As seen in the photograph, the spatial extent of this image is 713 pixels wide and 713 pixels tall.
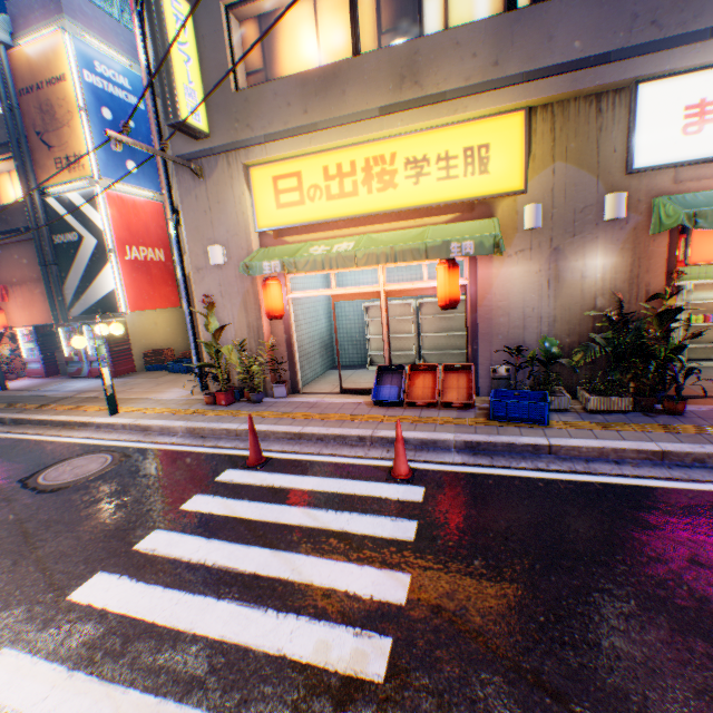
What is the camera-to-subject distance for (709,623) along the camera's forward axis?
2729mm

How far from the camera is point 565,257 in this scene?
663 centimetres

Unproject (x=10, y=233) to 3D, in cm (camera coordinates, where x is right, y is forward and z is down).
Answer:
(-1370, 1412, -487)

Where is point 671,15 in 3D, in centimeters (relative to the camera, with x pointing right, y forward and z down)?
(471, 533, -511)

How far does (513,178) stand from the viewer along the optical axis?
648 cm

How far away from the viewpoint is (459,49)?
20.4 feet

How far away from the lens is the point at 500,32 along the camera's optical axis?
599cm

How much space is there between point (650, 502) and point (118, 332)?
10152mm

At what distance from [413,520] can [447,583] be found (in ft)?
3.03

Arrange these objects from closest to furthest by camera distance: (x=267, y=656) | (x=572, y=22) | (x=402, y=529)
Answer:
(x=267, y=656) < (x=402, y=529) < (x=572, y=22)

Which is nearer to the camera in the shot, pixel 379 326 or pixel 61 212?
pixel 379 326

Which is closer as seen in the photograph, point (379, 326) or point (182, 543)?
point (182, 543)

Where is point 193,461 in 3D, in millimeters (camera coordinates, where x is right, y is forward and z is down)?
(-2831, 6184, 1826)

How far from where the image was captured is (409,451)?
5.85 meters

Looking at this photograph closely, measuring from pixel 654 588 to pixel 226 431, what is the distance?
6553 mm

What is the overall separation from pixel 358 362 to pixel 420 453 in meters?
6.10

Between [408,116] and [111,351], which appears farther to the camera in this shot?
[111,351]

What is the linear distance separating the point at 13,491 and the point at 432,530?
6.51 meters

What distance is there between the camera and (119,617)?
3211 mm

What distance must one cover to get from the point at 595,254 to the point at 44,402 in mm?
14202

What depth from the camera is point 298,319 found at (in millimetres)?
9367

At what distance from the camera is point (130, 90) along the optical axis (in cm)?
1352

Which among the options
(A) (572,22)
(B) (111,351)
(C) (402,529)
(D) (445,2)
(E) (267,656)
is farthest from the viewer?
(B) (111,351)
